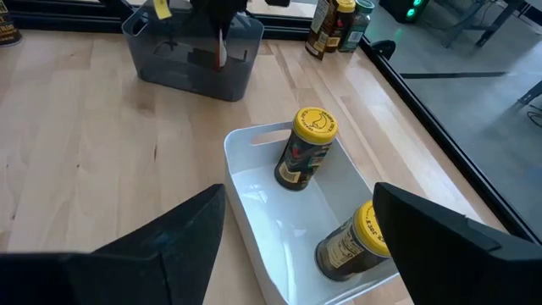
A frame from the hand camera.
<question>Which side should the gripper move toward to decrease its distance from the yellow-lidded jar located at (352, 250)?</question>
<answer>right</answer>
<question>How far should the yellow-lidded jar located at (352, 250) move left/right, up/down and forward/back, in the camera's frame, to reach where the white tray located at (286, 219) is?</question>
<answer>left 5.4cm, up 0.6cm, forward 9.3cm</answer>
